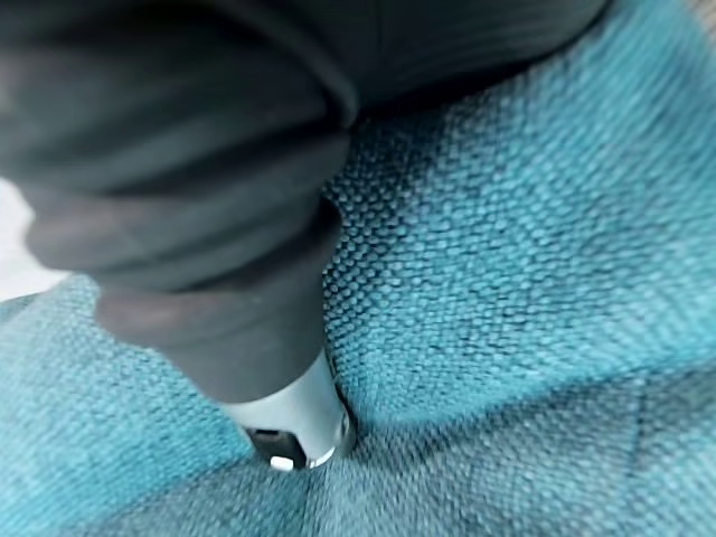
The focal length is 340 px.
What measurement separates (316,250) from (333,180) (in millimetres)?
21

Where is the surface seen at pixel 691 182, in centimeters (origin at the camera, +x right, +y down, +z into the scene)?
(7.8, -2.3, 7.6)

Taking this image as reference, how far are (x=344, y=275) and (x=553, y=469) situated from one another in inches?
2.77

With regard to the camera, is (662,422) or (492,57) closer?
(492,57)

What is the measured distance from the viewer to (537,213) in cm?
7.7

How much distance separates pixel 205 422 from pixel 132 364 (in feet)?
0.08

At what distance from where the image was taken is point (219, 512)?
0.10 m

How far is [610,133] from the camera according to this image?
0.229 ft

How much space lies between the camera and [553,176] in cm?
7.5

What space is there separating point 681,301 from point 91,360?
0.15 meters

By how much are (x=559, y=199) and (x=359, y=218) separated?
0.05 metres

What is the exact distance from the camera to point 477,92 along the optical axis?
6.0 centimetres

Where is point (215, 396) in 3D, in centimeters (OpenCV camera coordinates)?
(-2.8, 2.4, 7.1)

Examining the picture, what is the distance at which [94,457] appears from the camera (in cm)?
7.2

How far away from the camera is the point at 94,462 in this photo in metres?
0.07

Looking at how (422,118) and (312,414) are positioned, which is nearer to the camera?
(422,118)

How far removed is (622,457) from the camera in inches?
3.08

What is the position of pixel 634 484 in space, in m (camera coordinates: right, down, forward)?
(0.064, 0.045, 0.075)

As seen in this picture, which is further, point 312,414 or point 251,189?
point 312,414

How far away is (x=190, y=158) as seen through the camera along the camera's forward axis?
0.05 m

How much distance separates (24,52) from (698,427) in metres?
0.13
